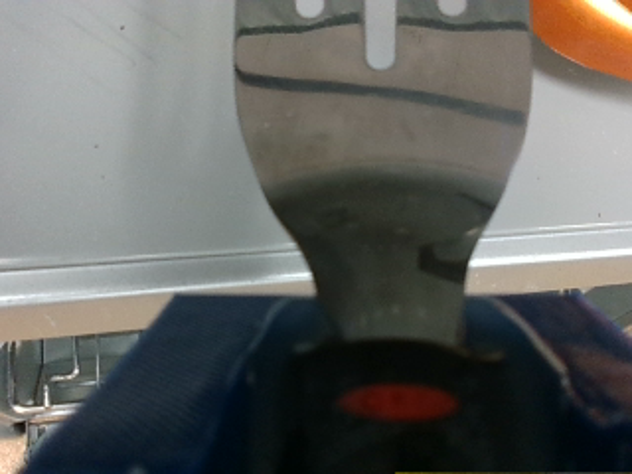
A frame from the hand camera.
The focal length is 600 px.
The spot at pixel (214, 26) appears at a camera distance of 7.3 inches.
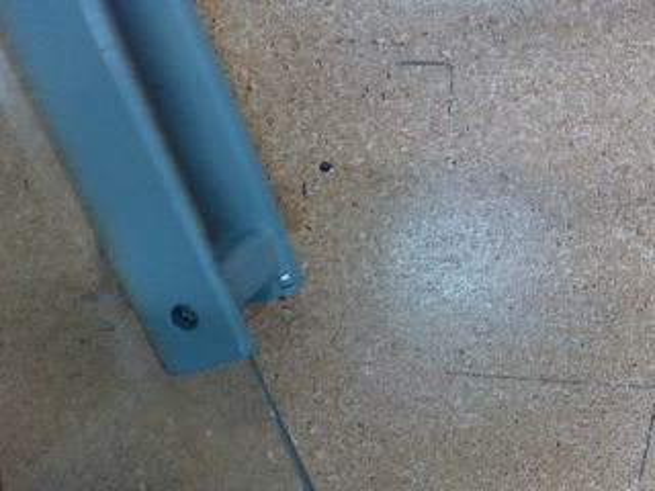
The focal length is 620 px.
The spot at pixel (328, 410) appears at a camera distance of 9.1 inches.
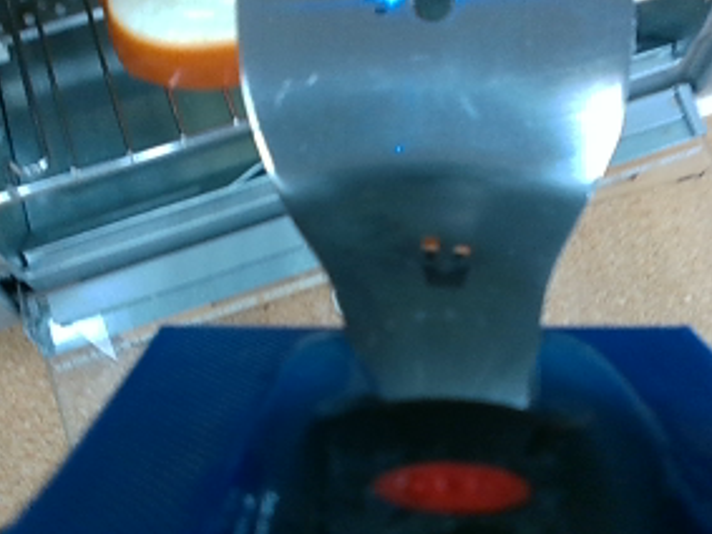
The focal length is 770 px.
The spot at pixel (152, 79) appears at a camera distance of 10.1 inches.
